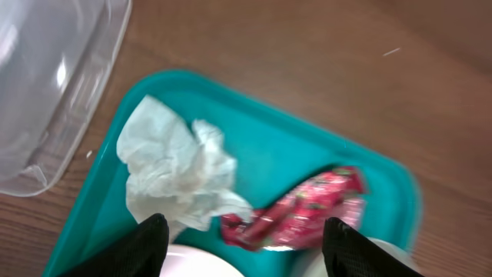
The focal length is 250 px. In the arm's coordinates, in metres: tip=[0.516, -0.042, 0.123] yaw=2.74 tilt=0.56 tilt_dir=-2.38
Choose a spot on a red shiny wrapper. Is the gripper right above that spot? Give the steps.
Red shiny wrapper: at (284, 228)
Spot straight below the gripper: (214, 189)
Error right in the image ≈ 0.060 m
Error up in the image ≈ -0.036 m
Image right, in the arm's axes = (cos(yaw), sin(yaw)) = (cos(2.74), sin(2.74)) = (-0.920, 0.391)
Image up, in the arm's axes = (-sin(yaw), cos(yaw)) = (-0.391, -0.920)
Move = error right × image right + error up × image up = 0.060 × (-0.920, 0.391) + (-0.036) × (-0.391, -0.920) = (-0.041, 0.057) m
Goal = tip + move = (0.516, -0.042) + (-0.041, 0.057) = (0.475, 0.015) m
Distance to move = √((-0.041)² + 0.057²) = 0.070 m
Lined up (within 0.02 m)? 0.070 ≥ 0.02, so no
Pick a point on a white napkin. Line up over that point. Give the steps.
White napkin: at (181, 168)
Spot straight below the gripper: (214, 189)
Error right in the image ≈ -0.025 m
Error up in the image ≈ 0.015 m
Image right, in the arm's axes = (cos(yaw), sin(yaw)) = (cos(2.74), sin(2.74)) = (-0.920, 0.391)
Image up, in the arm's axes = (-sin(yaw), cos(yaw)) = (-0.391, -0.920)
Move = error right × image right + error up × image up = -0.025 × (-0.920, 0.391) + 0.015 × (-0.391, -0.920) = (0.017, -0.024) m
Goal = tip + move = (0.516, -0.042) + (0.017, -0.024) = (0.533, -0.066) m
Distance to move = √(0.017² + (-0.024)²) = 0.029 m
Lined up before moving (within 0.02 m)? 0.029 ≥ 0.02, so no
